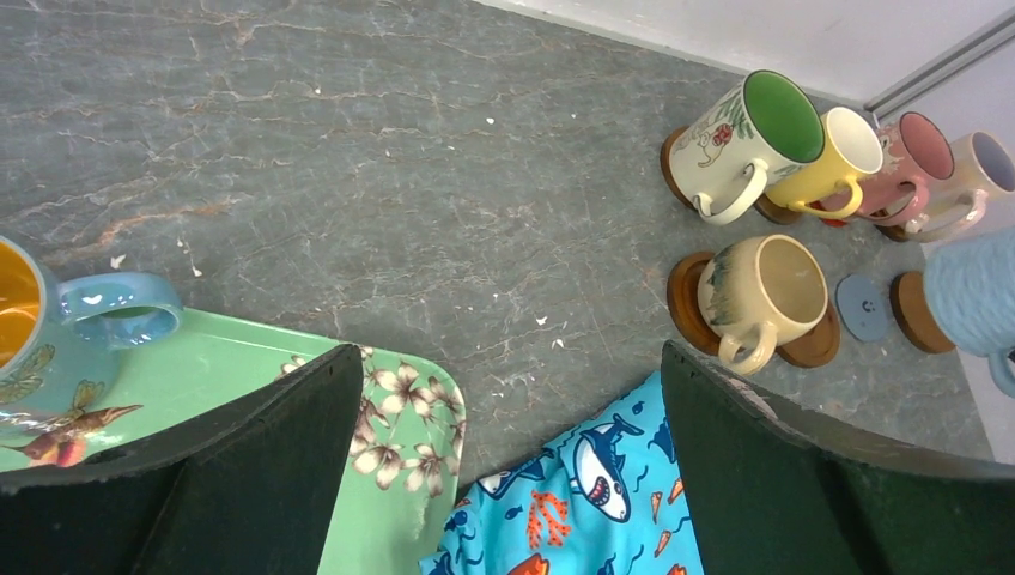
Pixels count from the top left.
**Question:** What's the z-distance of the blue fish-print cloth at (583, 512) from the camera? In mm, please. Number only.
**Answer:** 369

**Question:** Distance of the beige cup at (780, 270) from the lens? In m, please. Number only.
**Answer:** 0.480

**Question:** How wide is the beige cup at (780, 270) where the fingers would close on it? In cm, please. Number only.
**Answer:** 11.1

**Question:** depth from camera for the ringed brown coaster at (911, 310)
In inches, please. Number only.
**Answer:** 25.3

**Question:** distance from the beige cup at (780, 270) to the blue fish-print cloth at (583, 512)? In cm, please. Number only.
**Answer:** 28.9

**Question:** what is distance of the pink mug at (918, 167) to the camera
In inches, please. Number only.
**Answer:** 21.6

